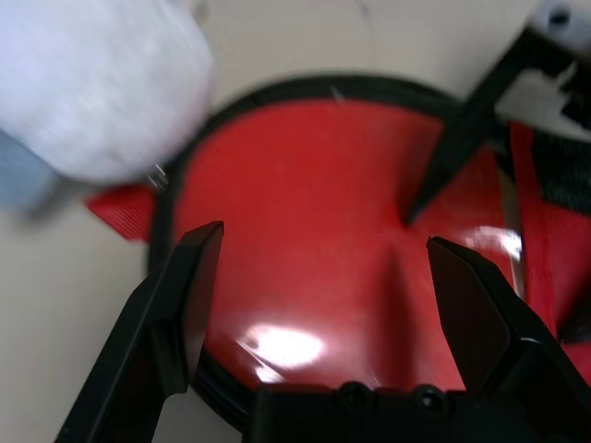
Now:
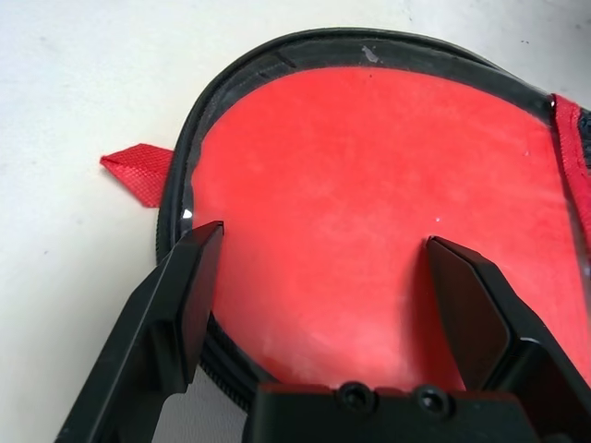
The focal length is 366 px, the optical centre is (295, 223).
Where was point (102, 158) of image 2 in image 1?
[86, 201]
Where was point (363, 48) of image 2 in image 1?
[324, 83]
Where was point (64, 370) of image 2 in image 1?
[57, 399]
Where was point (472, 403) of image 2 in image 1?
on the gripper
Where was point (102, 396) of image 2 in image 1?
on the gripper
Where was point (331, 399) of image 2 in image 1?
on the gripper
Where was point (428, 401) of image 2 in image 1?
on the gripper
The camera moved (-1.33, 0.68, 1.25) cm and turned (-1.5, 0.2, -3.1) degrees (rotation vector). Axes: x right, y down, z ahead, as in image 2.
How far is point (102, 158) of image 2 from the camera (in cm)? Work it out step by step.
Same point in image 1: (86, 201)
Lens distortion: small
Corrected for the turn = (86, 201) rotated by (1.5, -0.2, 3.1) degrees = (86, 180)
Disparity in y = 180 - 158 = 22 px
Pixels from centre = 180 - 223 = -43 px
Depth = (focal length * move down - pixels from centre * move ahead) / disparity = (366 * 0.68 - (-43) * 1.25) / 22 = (248.88 - (-53.75)) / 22 = 302.63 / 22 = 13.8 cm
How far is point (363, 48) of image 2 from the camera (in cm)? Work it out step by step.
Same point in image 1: (324, 83)
Lens distortion: small
Corrected for the turn = (324, 83) rotated by (1.5, -0.2, 3.1) degrees = (331, 74)
Disparity in x = 331 - 363 = -32 px
Pixels from centre = 331 - 295 = 36 px
Depth = (focal length * move right - pixels from centre * move ahead) / disparity = (366 * (-1.33) - 36 * 1.25) / (-32) = (-486.78 - 45) / (-32) = -531.78 / (-32) = 16.6 cm
